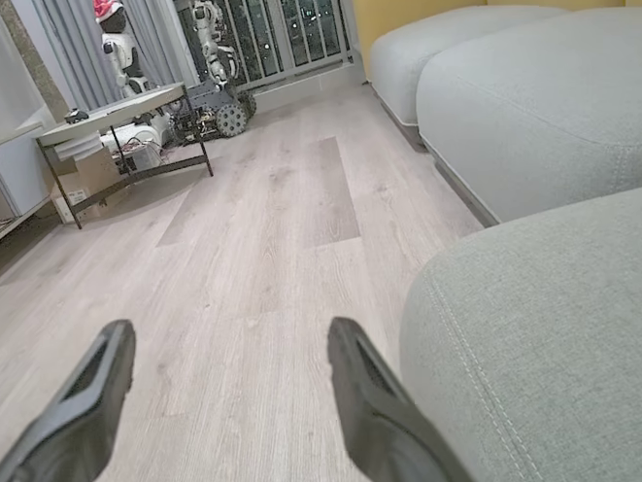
Relative to the camera, the point at (x=566, y=378) sits at a depth of 33.2 cm.
Along the camera's viewing axis, the point at (x=349, y=180) is 185.6 cm out.
Out of the point at (x=245, y=249) and the point at (x=242, y=398), closest to the camera is the point at (x=242, y=398).
The distance between the lens and the point at (x=10, y=246) is 228.1 cm.
Seen from the camera, the point at (x=295, y=417) lies at a depth of 83.5 cm.
The actual distance between the point at (x=566, y=378) and the point at (x=10, y=246) is close to 261.5 cm.
From the lens, the point at (x=621, y=82) is about 85.2 cm away.
The real-world distance between the point at (x=295, y=417) and the point at (x=245, y=249) is approximately 77.1 cm.
